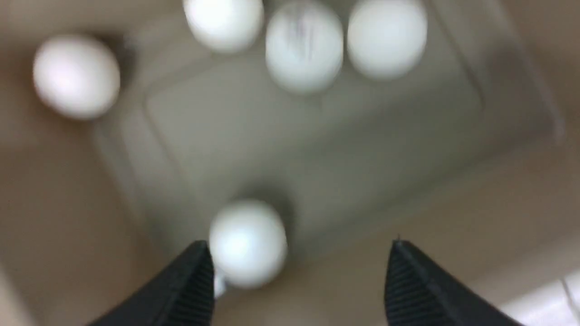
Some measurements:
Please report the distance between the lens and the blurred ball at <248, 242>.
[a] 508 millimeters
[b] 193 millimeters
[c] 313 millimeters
b
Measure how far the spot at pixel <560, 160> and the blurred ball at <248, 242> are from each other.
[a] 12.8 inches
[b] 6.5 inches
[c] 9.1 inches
b
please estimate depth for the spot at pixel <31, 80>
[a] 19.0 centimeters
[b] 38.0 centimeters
a
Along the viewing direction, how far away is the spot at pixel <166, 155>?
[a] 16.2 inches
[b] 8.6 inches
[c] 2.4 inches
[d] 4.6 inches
b
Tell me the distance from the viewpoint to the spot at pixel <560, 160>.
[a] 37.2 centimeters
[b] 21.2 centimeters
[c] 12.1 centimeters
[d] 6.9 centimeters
b
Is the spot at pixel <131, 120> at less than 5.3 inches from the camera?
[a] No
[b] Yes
a
